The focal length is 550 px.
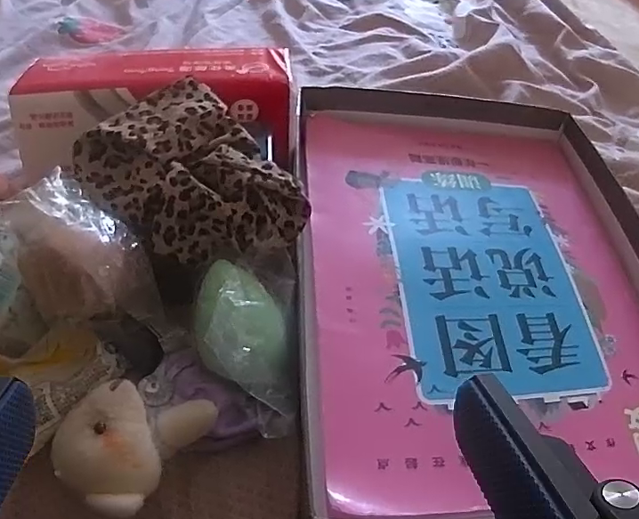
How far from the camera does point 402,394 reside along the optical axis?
25.5 centimetres

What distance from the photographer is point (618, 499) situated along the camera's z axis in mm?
72

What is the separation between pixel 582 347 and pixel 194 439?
212mm

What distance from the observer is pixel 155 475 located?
192 millimetres

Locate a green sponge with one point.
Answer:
(247,327)

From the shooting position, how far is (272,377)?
0.23 metres

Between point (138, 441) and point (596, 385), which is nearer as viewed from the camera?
point (138, 441)

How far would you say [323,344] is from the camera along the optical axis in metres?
0.27

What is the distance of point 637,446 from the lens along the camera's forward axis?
240 millimetres

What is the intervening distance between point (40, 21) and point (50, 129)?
1.087ft

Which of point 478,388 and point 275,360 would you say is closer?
point 478,388

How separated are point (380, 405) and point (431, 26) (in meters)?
0.49

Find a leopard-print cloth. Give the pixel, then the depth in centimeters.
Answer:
(185, 175), 23.5 centimeters

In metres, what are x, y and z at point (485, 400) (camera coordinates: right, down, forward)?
(0.033, 0.027, 0.102)

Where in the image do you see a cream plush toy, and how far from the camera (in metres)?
[114,442], 0.190 metres

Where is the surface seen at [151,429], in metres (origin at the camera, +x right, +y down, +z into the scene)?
(-0.065, 0.069, 0.205)

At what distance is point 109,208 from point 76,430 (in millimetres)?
101

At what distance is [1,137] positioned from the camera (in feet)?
1.23

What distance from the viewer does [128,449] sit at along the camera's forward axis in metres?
0.19
